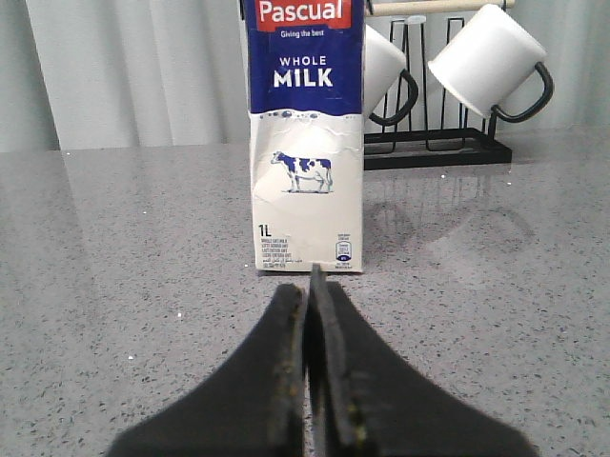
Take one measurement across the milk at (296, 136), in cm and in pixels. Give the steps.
Actual size ≈ 6.9 cm
Edges: (251, 136), (362, 136)
Size in the image = 362 - 251 = 111 px
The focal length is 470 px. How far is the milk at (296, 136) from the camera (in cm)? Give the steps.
Depth = focal length × actual size / size in the image = 470 × 6.9 / 111 = 29.2 cm
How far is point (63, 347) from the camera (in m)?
0.266
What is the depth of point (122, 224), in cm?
43.2
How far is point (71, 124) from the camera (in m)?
0.708
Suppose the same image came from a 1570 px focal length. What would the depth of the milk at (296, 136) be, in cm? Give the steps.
Depth = focal length × actual size / size in the image = 1570 × 6.9 / 111 = 97.6 cm
